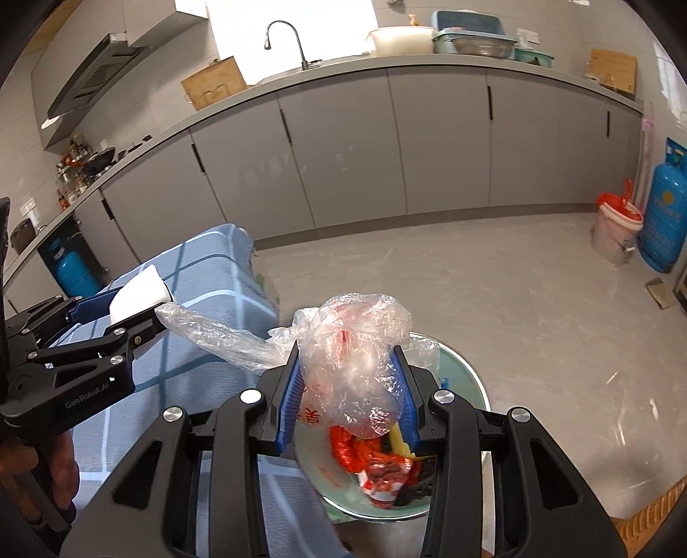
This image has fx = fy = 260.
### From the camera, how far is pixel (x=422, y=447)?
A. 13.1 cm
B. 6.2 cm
B

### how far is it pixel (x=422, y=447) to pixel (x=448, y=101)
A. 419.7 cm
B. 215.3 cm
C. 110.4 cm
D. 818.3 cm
C

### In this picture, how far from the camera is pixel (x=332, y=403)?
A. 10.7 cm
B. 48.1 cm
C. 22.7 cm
A

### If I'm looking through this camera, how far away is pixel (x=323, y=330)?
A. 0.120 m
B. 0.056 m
A

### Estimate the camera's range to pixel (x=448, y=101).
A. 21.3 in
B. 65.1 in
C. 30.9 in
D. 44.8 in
C

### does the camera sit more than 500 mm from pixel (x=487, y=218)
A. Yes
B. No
A

